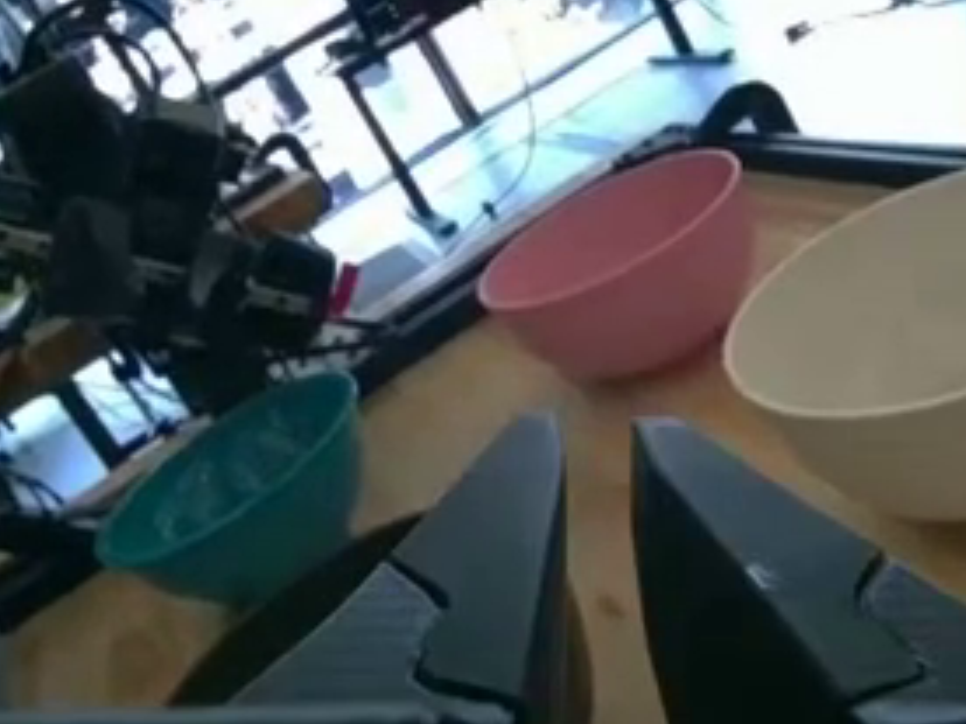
Prompt: The white bowl at (957, 348) lands on which side, right or left, if the image is flipped top-to-bottom?
Response: right

Prompt: If someone blew on the glossy round teal bowl at (225, 522) from the side facing the middle of the photo, which way would it drift in the image, left or right?
Response: left

Prompt: Which way does the white bowl at (957, 348) travel if it's shoved outward, away from the photo's middle, left or right?
Response: right

Prompt: In photo terms, if a rope tied to the glossy round teal bowl at (225, 522) is pulled leftwards, does the glossy round teal bowl at (225, 522) move toward the centre or away from the centre?
Response: away from the centre

